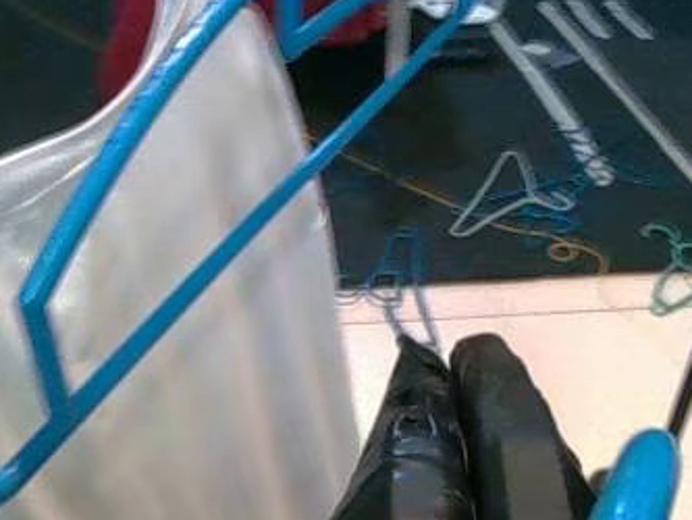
The estimated depth of the spot at pixel (582,267) from the camera is 138.7 cm.
Of the spot at pixel (489,437) and the spot at pixel (281,134), the camera is farther from the spot at pixel (281,134).
The spot at pixel (632,483) lies at roughly 6.3 cm from the camera.
The spot at pixel (632,483) lies at a distance from the spot at pixel (489,437) of about 1.6 cm.
The camera is separated from the spot at pixel (427,516) by 7.0 cm.
The photo places the spot at pixel (508,387) at a depth of 8.3 cm.
